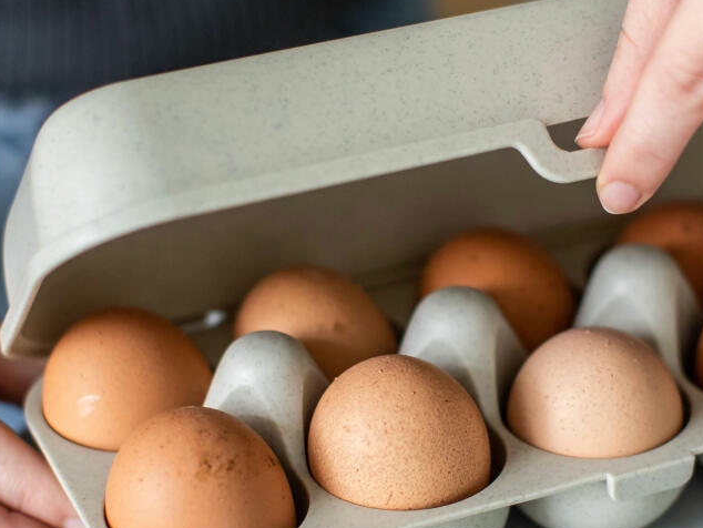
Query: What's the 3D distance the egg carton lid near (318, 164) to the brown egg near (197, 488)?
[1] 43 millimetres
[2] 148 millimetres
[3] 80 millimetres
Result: [3]
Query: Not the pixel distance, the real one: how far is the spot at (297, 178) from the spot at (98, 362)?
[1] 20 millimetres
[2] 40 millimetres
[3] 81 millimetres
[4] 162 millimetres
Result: [3]
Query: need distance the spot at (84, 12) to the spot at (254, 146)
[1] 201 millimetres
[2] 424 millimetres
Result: [1]
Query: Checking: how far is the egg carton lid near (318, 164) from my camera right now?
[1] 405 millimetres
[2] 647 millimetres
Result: [1]
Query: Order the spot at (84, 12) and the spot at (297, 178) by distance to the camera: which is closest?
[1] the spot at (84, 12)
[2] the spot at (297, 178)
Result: [2]
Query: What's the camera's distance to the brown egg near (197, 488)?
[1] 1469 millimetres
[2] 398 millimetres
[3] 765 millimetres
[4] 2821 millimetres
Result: [2]
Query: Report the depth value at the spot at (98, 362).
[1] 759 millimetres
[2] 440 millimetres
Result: [2]
